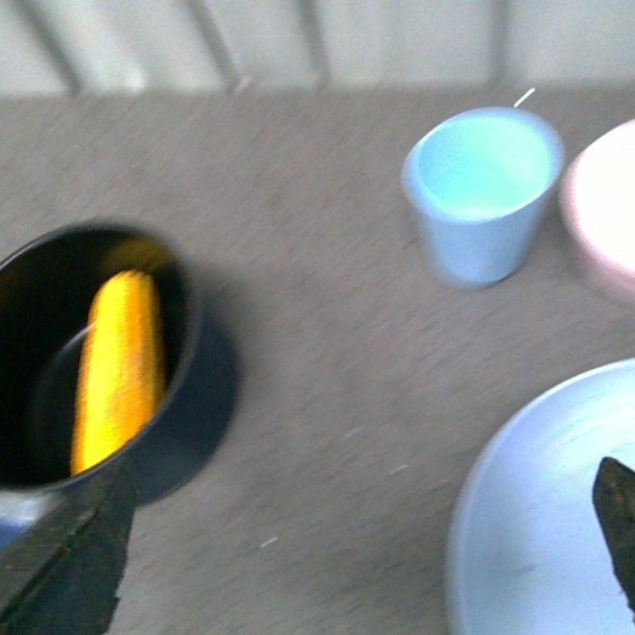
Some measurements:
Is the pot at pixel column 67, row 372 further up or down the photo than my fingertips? The pot at pixel column 67, row 372 is further up in the photo.
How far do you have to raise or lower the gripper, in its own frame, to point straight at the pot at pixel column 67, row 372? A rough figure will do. You'd move 15cm down.
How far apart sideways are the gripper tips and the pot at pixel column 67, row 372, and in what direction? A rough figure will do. Roughly 18cm left.
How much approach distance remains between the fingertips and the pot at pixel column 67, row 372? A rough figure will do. Still 27cm.
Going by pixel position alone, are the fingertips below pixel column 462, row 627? No.
